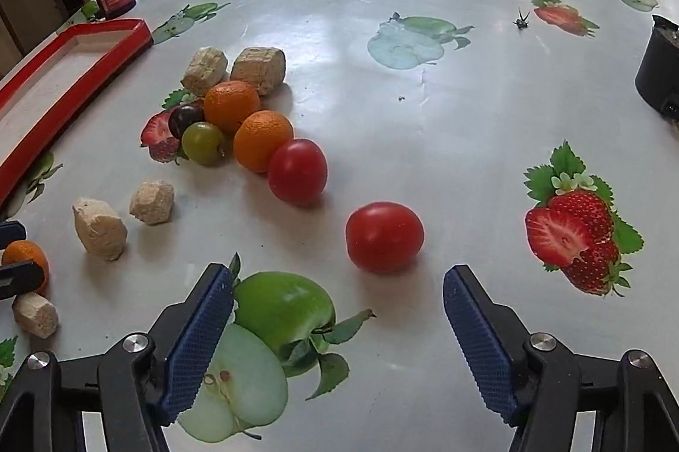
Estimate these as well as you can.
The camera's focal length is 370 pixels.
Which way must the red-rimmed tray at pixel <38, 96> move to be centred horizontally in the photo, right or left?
right
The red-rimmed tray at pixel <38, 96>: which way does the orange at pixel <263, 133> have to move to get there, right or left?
left
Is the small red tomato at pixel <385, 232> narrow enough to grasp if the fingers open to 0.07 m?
yep
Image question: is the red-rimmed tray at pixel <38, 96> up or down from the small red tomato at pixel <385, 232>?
up
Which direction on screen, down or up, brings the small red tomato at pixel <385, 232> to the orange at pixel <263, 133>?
up
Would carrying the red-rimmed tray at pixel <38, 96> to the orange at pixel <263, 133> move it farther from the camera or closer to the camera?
closer
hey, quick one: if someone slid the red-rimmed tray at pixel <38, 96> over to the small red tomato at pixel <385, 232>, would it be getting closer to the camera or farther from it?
closer
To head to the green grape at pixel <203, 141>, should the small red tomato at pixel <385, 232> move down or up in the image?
up
